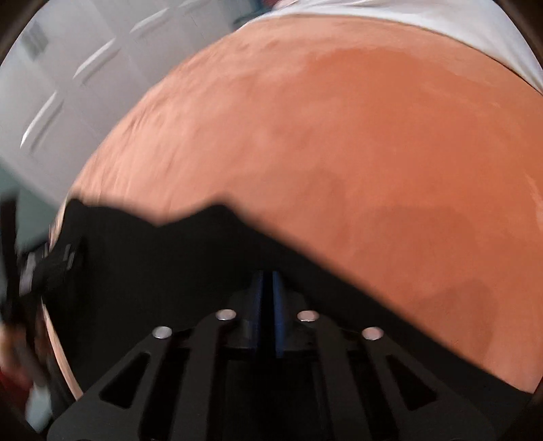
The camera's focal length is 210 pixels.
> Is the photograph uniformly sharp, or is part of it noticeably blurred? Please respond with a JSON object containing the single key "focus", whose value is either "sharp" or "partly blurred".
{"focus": "partly blurred"}
> Is it the case that the point at (251, 321) is closer to the camera than the pants @ (152, 265)? Reply YES or NO.
YES.
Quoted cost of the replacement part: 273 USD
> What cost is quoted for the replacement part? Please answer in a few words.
273 USD
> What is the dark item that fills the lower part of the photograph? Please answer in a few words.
A black fabric garment
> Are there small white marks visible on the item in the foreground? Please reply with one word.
Yes
